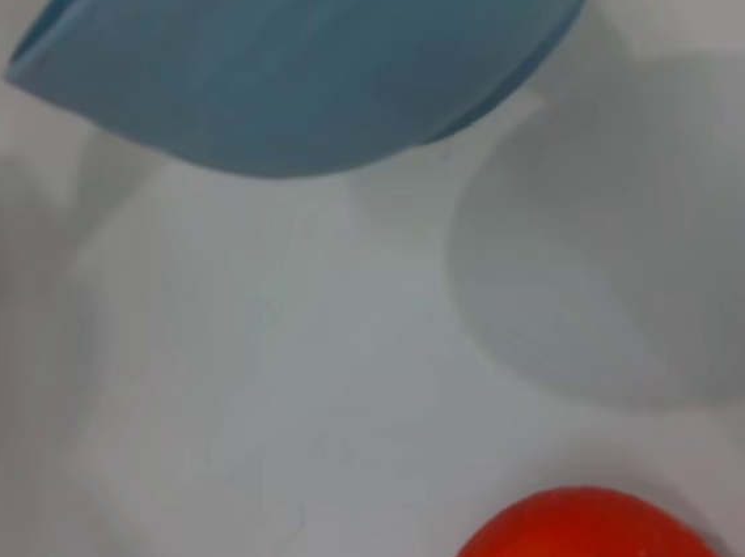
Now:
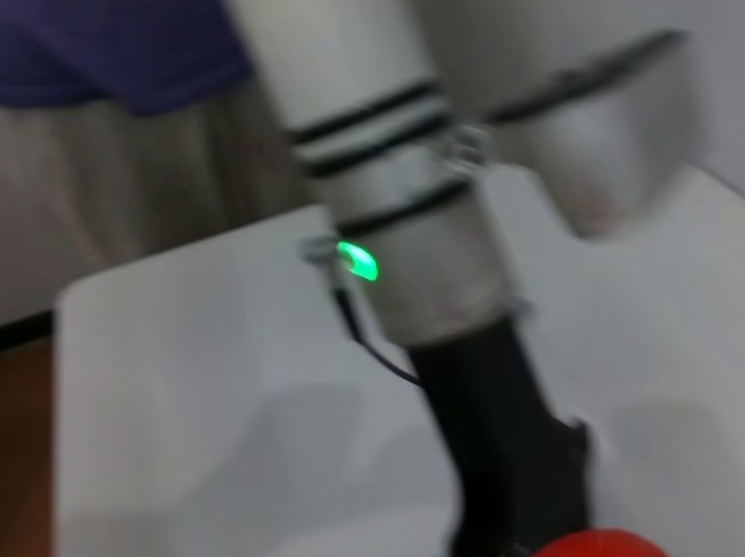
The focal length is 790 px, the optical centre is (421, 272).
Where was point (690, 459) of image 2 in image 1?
[700, 64]
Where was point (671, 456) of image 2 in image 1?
[669, 68]
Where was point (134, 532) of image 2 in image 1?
out of view
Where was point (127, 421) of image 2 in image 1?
out of view
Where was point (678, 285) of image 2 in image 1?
out of view
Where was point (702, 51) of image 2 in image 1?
out of view
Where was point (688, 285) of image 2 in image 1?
out of view
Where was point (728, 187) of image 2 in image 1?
out of view
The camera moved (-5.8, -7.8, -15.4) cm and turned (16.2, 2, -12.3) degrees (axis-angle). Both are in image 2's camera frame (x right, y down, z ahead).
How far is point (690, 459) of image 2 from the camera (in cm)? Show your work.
Match in image 1: (700, 64)
Lens distortion: small
Without the rotation = (700, 64) rotated by (-16.2, -2, 12.3) degrees = (676, 350)
Parallax in y = 350 - 459 = -109 px
Pixels from centre = 350 - 272 = 78 px
Depth = (focal length * move down - pixels from centre * move ahead) / parallax = (790 * (-7.8) - 78 * (-15.4)) / (-109) = (-6162 - (-1201.2)) / (-109) = -4960.8 / (-109) = 45.5 cm
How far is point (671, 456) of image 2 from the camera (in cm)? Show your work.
Match in image 1: (669, 68)
Lens distortion: small
Without the rotation = (669, 68) rotated by (-16.2, -2, 12.3) degrees = (647, 347)
Parallax in y = 347 - 456 = -109 px
Pixels from centre = 347 - 272 = 75 px
Depth = (focal length * move down - pixels from centre * move ahead) / parallax = (790 * (-7.8) - 75 * (-15.4)) / (-109) = (-6162 - (-1155)) / (-109) = -5007 / (-109) = 45.9 cm
